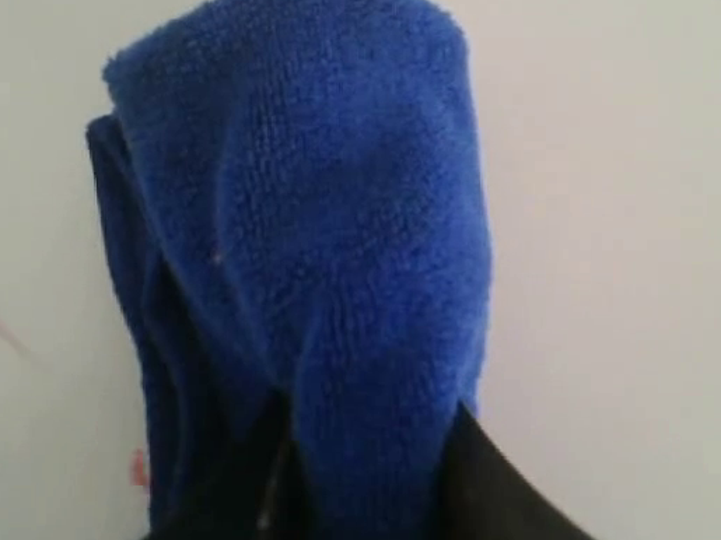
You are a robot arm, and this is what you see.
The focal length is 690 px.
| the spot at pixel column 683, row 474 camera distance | 14.7 centimetres |
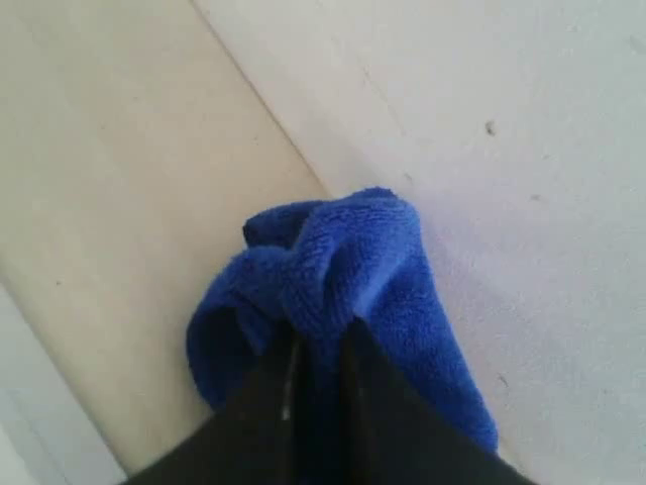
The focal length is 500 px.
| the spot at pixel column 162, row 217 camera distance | 14.5 centimetres |
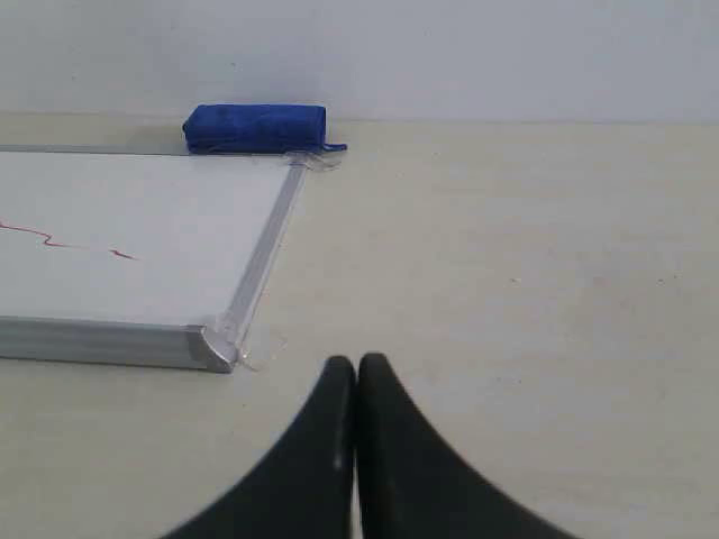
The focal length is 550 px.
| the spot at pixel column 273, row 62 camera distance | 64.2 centimetres |
